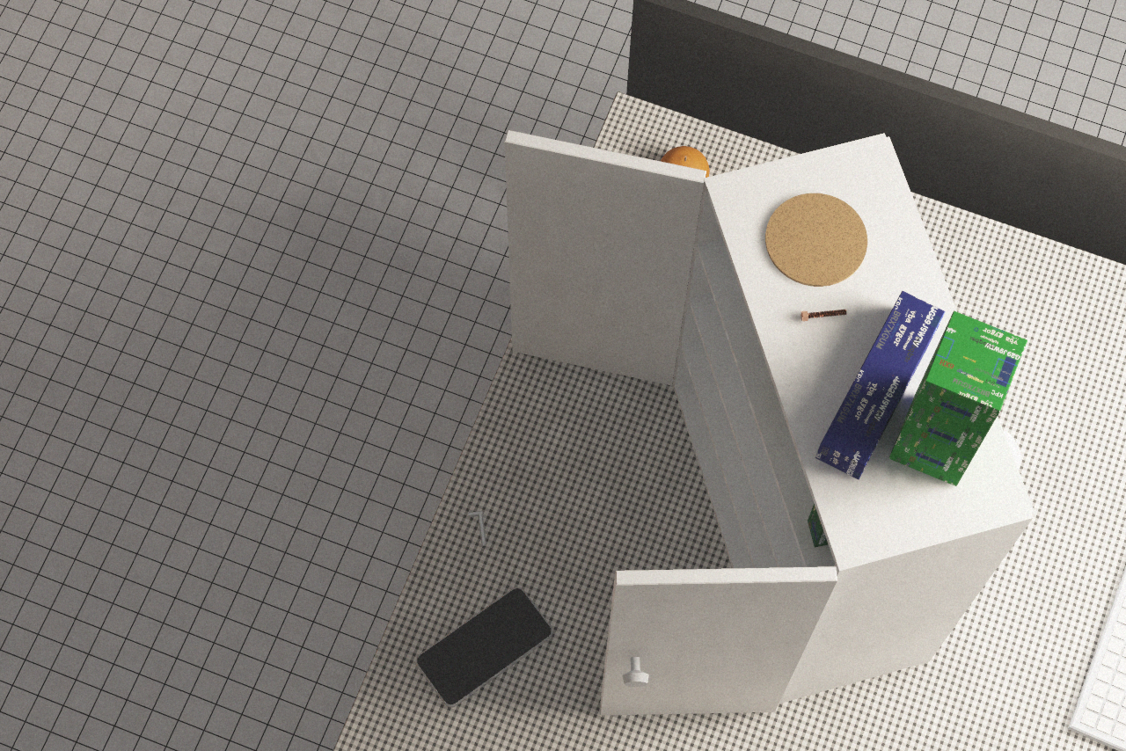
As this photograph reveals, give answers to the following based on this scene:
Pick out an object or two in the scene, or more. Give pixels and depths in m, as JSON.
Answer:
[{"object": "hex key", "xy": [481, 525], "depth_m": 2.461}]

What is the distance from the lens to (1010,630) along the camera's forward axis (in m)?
2.42

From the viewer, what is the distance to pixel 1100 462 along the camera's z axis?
2503 millimetres

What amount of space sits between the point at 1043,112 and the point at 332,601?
142.7cm

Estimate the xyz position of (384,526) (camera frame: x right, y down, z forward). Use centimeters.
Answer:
(-27.3, 23.1, 311.7)

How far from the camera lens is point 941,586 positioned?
2053mm

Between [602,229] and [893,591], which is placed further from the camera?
[602,229]

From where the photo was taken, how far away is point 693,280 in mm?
2231

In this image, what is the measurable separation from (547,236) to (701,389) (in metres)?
0.29

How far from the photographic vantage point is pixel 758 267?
1.99 m

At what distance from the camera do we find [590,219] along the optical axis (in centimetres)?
215.8

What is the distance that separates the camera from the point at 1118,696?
237.7 cm

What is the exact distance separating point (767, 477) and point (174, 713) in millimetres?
1199

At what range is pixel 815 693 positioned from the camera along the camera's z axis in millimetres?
2390

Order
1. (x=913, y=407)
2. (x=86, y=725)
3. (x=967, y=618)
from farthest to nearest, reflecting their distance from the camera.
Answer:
(x=86, y=725), (x=967, y=618), (x=913, y=407)

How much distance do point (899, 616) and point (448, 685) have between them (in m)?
0.56

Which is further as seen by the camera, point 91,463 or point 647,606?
point 91,463

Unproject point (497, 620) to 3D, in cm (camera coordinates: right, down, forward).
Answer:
(-7.8, 29.0, 241.4)
